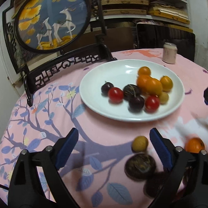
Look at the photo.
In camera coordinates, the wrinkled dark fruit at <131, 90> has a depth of 0.20 metres.
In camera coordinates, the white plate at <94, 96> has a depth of 0.23 metres.
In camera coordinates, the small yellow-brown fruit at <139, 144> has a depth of 0.12 metres.
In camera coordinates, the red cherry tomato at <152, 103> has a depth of 0.16 metres.
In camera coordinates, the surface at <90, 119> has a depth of 0.19 metres.
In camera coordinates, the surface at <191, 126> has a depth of 0.13 metres.
